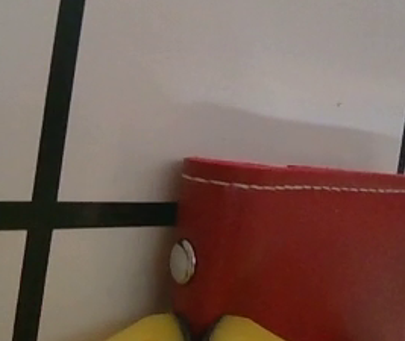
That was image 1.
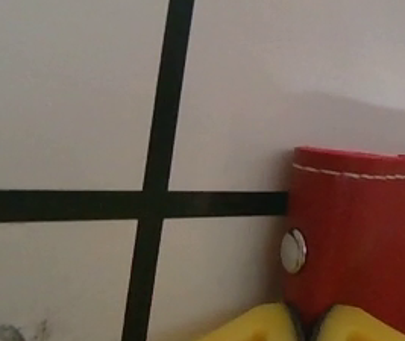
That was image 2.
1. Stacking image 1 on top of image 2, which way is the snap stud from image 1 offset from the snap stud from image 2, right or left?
left
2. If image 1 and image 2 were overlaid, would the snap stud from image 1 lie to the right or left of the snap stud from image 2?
left
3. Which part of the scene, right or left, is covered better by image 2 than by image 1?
left
